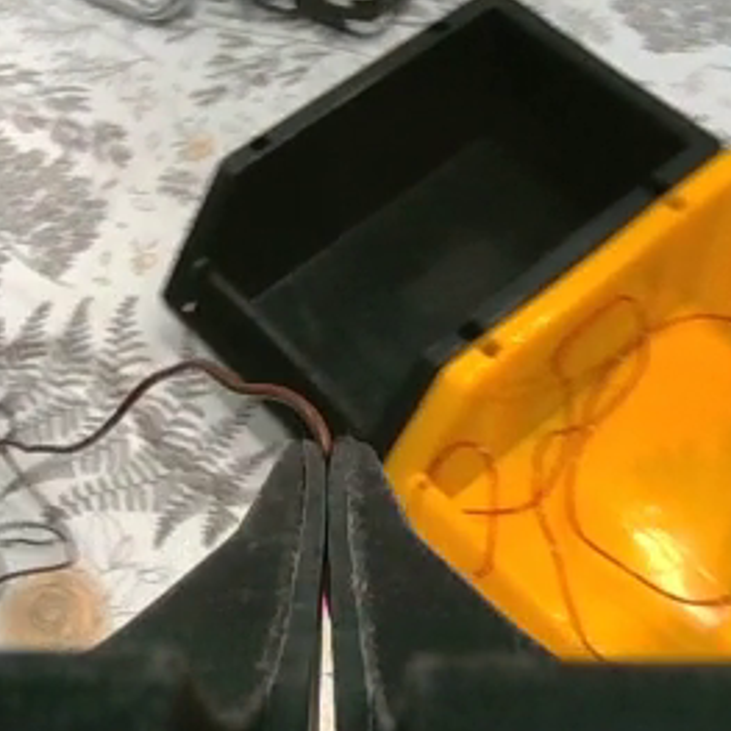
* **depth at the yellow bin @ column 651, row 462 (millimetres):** 407
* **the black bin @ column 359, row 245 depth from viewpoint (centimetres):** 47
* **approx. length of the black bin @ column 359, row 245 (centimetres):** 18
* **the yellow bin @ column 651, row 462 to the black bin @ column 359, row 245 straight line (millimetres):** 151
